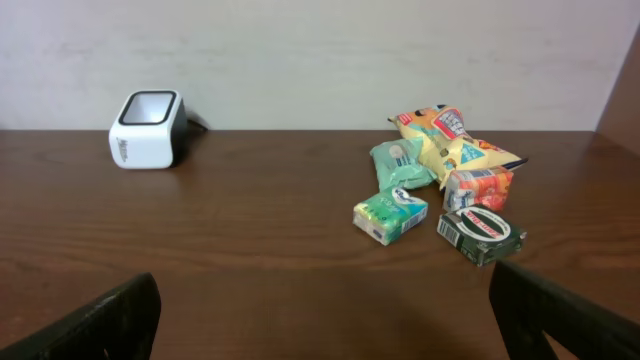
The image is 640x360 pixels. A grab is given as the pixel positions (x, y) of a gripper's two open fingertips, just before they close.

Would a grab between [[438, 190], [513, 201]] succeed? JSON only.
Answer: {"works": true}

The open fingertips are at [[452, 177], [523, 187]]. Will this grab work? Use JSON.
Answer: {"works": false, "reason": "slips"}

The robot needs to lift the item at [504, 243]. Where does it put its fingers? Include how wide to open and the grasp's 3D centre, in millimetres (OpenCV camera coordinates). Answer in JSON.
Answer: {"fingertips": [[439, 193], [514, 200]], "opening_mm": 87, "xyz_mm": [192, 22, 390]}

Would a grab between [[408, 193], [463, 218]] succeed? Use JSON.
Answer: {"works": false, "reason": "misses"}

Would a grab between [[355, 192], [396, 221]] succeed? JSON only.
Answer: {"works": false, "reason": "finger_hits_object"}

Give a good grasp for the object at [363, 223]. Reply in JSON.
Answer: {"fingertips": [[349, 213], [406, 245]]}

